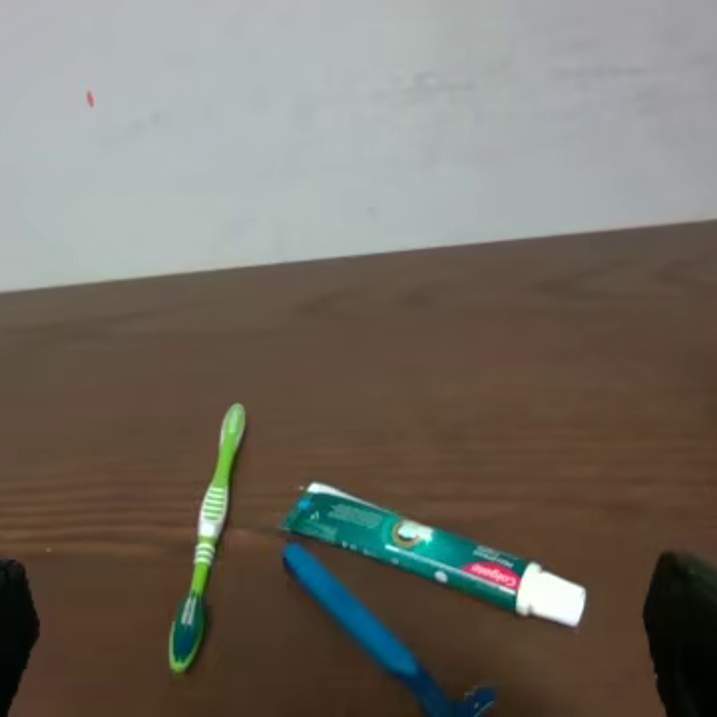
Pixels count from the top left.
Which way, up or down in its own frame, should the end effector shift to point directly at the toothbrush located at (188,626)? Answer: down
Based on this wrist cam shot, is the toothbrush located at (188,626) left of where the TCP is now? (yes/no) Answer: yes
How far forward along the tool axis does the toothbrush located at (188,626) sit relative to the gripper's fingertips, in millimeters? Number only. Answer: 125
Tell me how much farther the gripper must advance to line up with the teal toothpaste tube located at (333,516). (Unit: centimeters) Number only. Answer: 17.9
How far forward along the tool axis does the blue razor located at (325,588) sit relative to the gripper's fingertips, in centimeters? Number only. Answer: 13.6
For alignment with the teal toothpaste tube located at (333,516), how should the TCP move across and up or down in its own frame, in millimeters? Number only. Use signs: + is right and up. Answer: [5, -136]
